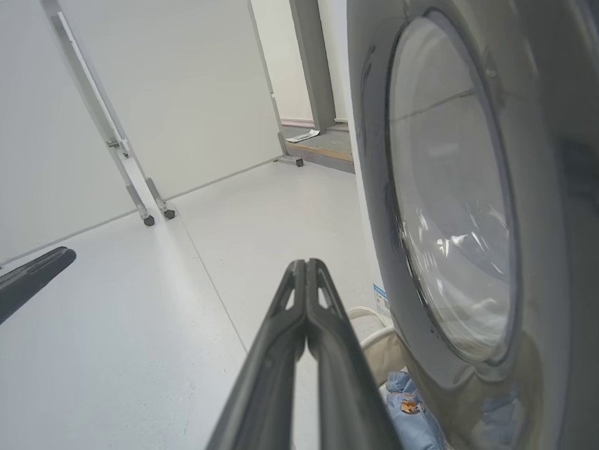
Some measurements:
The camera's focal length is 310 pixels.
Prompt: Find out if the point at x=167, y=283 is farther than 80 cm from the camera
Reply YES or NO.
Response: YES

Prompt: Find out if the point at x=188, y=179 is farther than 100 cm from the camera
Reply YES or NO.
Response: YES

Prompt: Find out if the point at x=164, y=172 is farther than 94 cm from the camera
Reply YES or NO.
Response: YES

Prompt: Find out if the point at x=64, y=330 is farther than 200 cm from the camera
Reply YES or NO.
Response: NO

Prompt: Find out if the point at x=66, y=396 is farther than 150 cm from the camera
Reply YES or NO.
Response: NO

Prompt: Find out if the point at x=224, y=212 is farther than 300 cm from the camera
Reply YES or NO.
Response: NO

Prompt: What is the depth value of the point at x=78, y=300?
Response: I'd estimate 119.9 cm.

